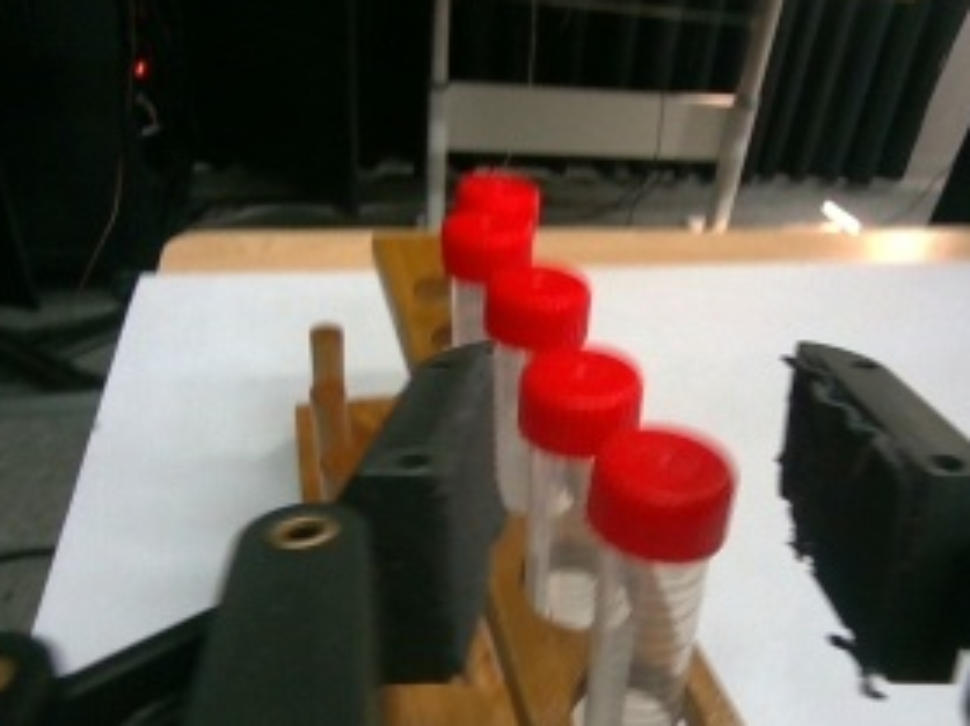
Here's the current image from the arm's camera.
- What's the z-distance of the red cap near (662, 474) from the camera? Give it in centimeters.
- ~9 cm
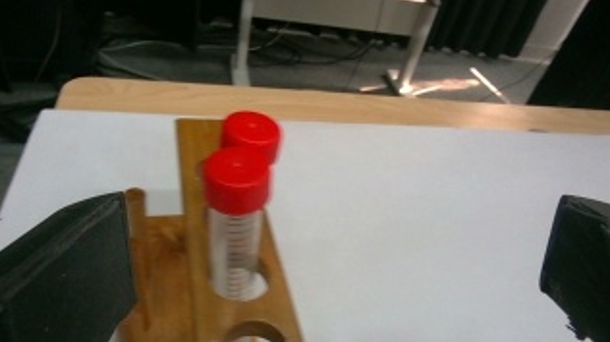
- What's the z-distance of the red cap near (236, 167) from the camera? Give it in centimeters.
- ~12 cm
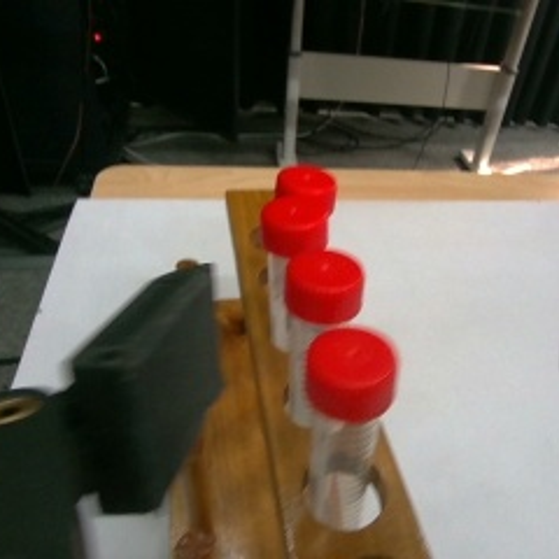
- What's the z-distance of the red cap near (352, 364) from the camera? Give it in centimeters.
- ~11 cm
